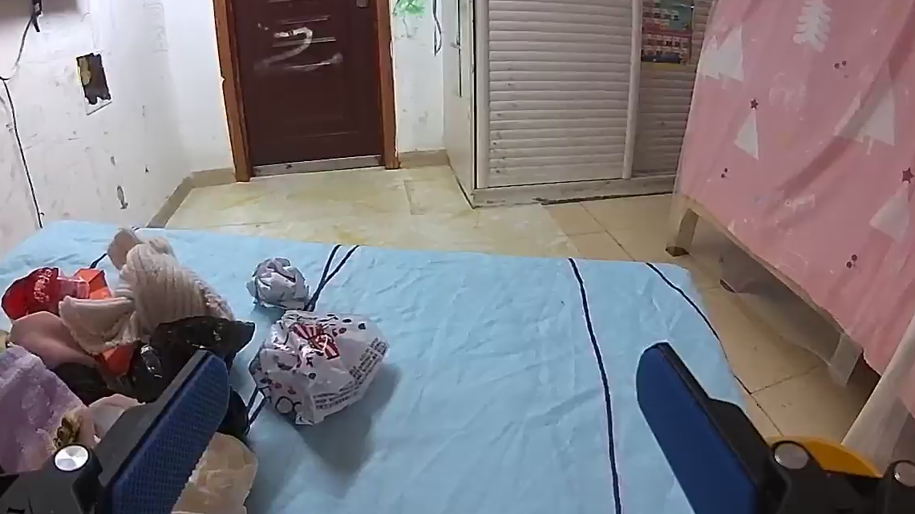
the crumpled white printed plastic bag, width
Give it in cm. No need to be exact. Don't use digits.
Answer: five centimetres
